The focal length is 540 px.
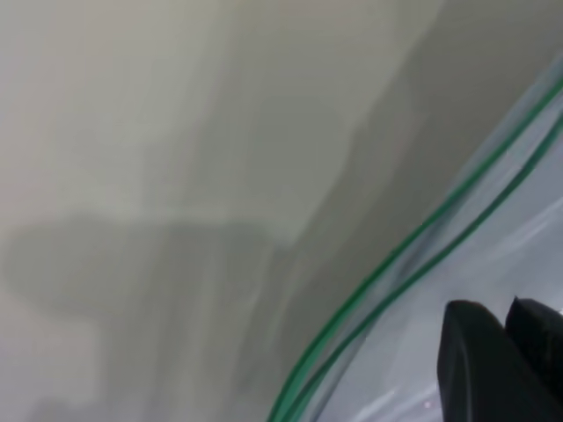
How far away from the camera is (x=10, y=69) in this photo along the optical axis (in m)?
0.192

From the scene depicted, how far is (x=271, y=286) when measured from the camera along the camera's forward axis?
0.680 feet

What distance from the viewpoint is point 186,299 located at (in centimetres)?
20.0

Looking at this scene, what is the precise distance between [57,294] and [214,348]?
2.31 inches

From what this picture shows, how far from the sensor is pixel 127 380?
19.4 cm

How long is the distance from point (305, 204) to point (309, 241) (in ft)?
0.048

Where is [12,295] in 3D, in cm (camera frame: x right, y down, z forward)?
(-9.4, 2.7, 18.7)

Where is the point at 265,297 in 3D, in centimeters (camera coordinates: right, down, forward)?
(-0.9, 3.1, 20.7)

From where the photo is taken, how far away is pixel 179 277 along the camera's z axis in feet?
0.658

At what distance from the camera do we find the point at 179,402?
19.7 centimetres

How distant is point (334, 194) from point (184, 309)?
7.4 centimetres

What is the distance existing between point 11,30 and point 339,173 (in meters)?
0.130

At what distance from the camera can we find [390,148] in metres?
0.223

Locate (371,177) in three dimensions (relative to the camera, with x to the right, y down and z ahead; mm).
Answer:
(34, -17, 221)

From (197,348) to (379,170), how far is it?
0.100 metres

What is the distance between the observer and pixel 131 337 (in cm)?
19.5

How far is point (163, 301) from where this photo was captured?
0.199 metres

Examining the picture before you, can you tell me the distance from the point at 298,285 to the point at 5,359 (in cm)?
10.5
